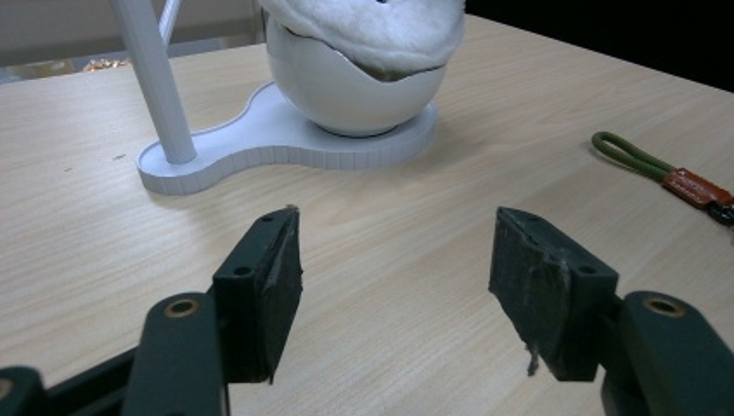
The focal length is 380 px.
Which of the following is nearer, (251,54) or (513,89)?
(513,89)

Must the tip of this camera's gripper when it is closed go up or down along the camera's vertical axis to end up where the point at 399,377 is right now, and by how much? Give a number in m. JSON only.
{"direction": "down", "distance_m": 0.065}

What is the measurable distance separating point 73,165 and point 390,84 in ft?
0.77

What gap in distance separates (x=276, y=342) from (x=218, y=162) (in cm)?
20.7

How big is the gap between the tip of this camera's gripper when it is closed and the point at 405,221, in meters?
0.13

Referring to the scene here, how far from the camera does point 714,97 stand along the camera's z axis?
430 millimetres

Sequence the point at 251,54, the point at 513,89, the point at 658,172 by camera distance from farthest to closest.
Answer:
the point at 251,54 > the point at 513,89 > the point at 658,172

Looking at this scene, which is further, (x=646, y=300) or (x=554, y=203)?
(x=554, y=203)

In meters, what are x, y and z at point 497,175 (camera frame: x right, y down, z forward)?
(0.099, -0.025, 0.284)

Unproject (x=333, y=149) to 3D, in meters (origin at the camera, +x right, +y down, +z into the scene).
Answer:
(-0.024, -0.042, 0.273)

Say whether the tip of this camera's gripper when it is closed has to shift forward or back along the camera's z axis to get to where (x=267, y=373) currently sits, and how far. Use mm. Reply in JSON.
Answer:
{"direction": "back", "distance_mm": 40}

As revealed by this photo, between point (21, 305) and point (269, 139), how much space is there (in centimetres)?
16.9

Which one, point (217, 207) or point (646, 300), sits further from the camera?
point (217, 207)

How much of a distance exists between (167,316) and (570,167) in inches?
12.22

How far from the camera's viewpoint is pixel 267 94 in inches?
13.51

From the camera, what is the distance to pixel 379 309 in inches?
7.36

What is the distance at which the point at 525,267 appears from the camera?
8.8cm

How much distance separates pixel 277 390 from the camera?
15.4 cm

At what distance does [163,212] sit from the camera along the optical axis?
0.24 m

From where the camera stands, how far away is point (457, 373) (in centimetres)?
16.3

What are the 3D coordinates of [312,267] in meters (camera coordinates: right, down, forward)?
(-0.030, 0.032, 0.206)

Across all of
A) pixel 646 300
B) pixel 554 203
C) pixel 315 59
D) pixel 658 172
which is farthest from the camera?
pixel 658 172

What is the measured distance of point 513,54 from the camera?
0.52 metres

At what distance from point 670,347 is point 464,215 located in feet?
0.63

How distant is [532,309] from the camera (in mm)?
85

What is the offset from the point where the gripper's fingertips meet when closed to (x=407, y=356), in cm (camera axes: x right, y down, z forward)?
(0.9, 5.9, 5.5)

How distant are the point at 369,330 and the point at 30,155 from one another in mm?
288
